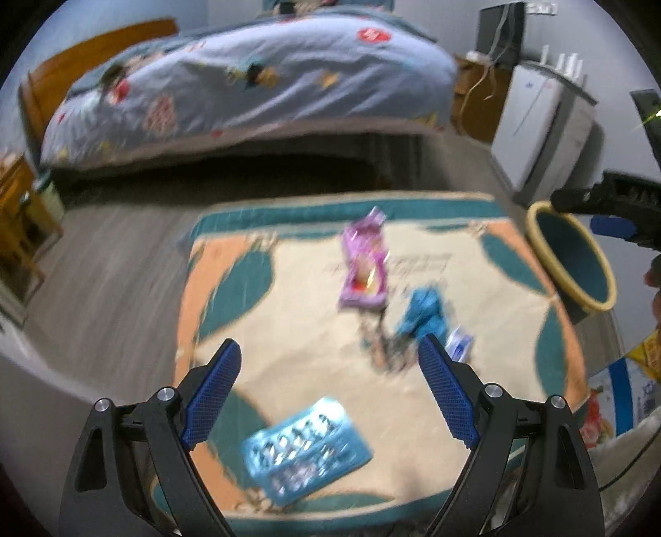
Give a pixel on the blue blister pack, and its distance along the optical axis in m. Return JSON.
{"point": [305, 447], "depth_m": 0.177}
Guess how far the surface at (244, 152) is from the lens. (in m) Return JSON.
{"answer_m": 0.654}
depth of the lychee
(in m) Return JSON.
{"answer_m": null}
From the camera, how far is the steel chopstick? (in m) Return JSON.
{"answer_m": null}
